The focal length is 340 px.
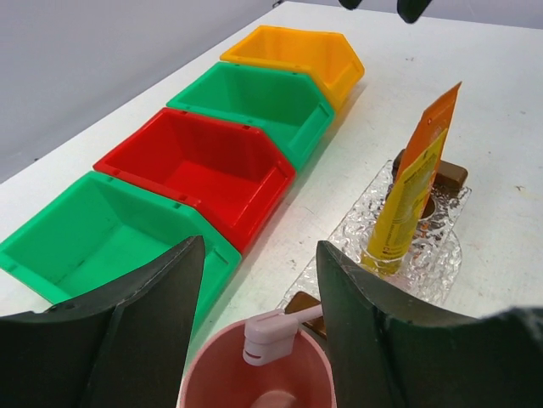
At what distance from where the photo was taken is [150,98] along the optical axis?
23.09 inches

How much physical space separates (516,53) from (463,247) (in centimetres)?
42.2

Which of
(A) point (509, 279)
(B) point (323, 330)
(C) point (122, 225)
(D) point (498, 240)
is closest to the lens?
(B) point (323, 330)

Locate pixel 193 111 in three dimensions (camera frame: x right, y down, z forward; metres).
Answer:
(-0.091, -0.113, 0.394)

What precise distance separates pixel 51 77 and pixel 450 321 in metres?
0.633

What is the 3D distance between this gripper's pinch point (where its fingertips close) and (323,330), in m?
0.090

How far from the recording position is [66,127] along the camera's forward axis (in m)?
0.566

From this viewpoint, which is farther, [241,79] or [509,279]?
[241,79]

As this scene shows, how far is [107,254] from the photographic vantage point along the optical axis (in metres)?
0.368

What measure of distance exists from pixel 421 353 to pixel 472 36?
2.384 ft

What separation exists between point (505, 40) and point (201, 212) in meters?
0.622

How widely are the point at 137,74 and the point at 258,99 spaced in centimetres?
29.9

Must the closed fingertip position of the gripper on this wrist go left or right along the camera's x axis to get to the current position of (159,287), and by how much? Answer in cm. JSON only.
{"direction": "left", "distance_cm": 2.6}

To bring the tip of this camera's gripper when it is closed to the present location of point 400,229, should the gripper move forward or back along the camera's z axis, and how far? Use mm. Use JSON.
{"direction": "forward", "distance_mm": 68}

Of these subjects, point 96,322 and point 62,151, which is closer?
point 96,322

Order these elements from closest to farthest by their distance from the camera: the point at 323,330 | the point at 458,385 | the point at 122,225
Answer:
1. the point at 458,385
2. the point at 323,330
3. the point at 122,225

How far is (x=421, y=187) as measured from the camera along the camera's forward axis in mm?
203

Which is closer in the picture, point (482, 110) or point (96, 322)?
point (96, 322)

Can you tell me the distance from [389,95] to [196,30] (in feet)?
1.446

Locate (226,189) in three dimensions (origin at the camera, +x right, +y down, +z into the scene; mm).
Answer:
(-53, -22, 413)

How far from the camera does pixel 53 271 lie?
0.334 metres

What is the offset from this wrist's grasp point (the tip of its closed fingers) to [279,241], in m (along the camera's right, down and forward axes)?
(0.015, 0.019, 0.206)

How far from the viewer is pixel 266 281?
32.6 cm

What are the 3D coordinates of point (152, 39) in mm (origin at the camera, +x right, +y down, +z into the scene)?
(-224, -320, 629)

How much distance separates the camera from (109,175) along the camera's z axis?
13.24 inches

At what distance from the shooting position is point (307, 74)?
1.380 feet

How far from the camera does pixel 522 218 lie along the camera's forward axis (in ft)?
1.110
